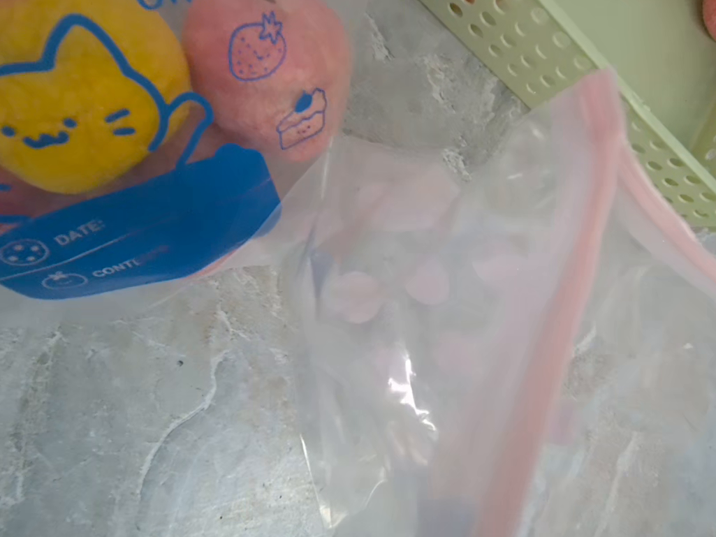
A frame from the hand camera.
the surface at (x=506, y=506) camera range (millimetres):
75
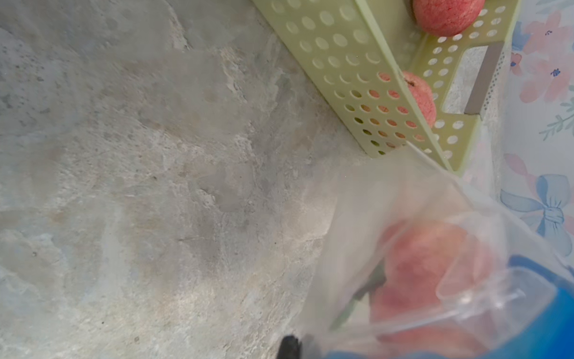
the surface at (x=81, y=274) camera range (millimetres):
164
